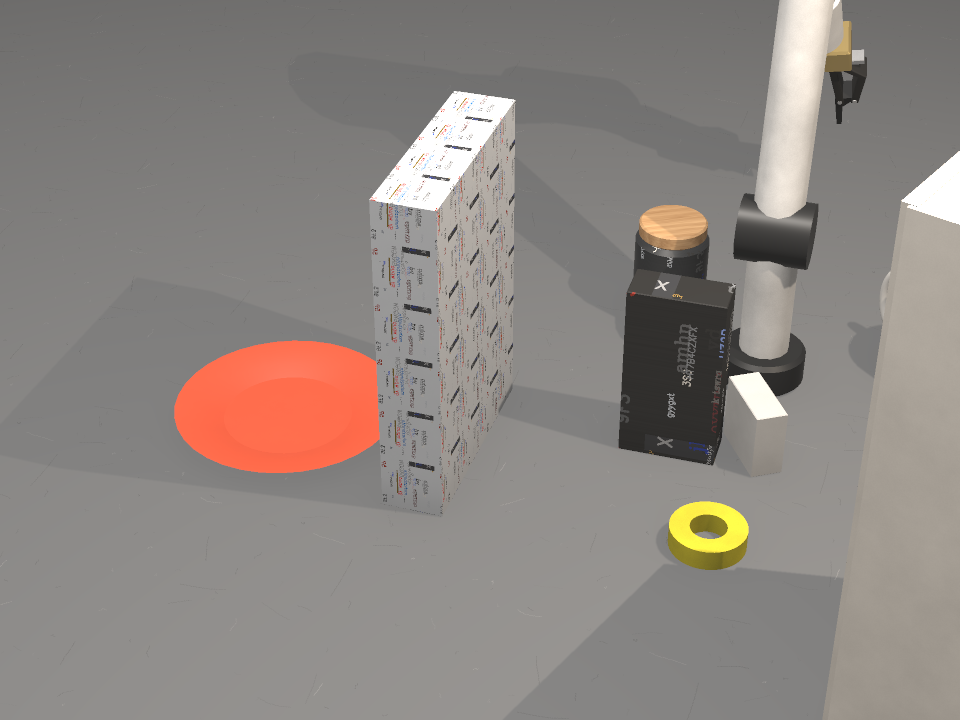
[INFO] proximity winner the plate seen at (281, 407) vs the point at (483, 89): plate seen at (281, 407)
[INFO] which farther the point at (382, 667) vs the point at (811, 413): point at (811, 413)
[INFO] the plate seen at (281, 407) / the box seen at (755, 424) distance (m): 0.44
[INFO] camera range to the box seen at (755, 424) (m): 1.54
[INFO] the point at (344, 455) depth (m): 1.58
